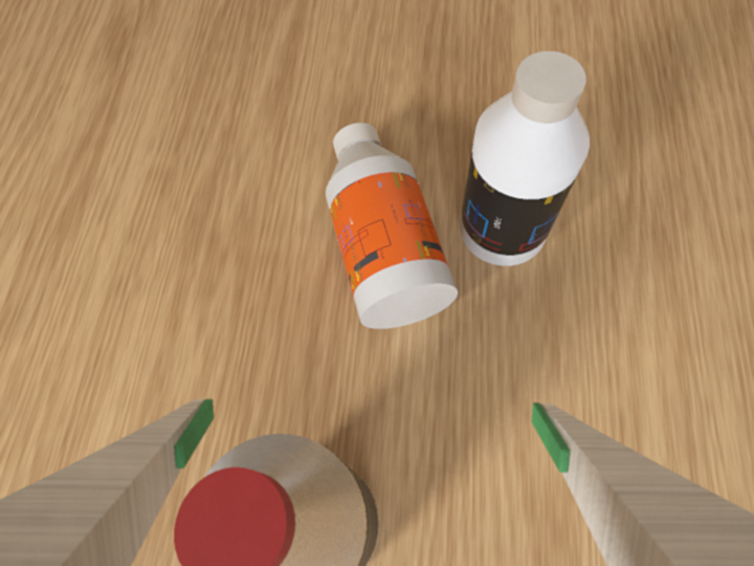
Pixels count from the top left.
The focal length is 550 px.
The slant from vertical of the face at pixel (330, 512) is 29 deg.
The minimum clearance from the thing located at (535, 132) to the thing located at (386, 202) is 2 cm.
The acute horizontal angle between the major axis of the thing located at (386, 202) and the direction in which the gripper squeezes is 74 deg.
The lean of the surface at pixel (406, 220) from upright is 68 deg.
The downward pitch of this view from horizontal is 66 deg.
